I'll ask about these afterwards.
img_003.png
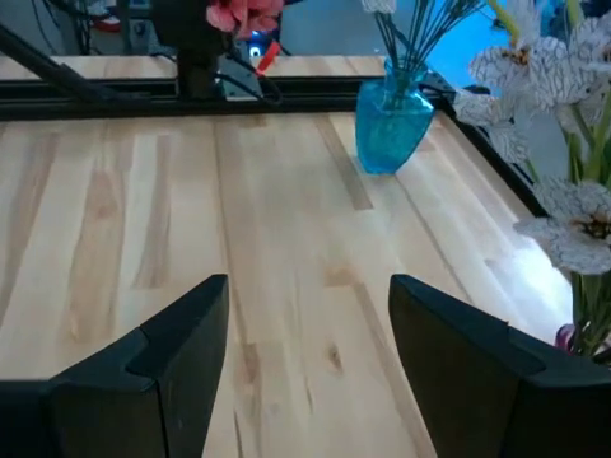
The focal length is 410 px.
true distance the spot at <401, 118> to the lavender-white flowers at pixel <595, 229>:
35.2 cm
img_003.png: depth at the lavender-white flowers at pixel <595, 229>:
11.7 cm
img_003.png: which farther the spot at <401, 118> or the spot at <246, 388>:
the spot at <401, 118>
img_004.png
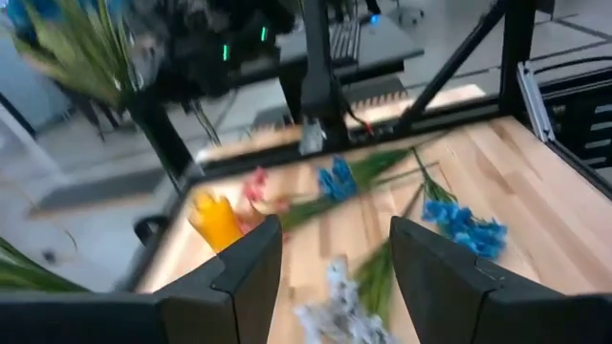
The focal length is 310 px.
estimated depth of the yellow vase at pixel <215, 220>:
51.1 cm
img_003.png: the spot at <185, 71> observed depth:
52.1 cm
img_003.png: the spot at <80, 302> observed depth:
33.4 cm
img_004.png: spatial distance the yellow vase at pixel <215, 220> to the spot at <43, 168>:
457.2 cm
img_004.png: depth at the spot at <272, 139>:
81.0 cm
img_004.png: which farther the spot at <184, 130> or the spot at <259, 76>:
the spot at <184, 130>
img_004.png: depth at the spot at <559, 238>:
38.8 cm
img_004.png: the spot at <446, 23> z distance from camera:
389.0 cm
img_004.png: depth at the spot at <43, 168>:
381.7 cm
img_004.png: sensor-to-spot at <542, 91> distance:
63.1 cm
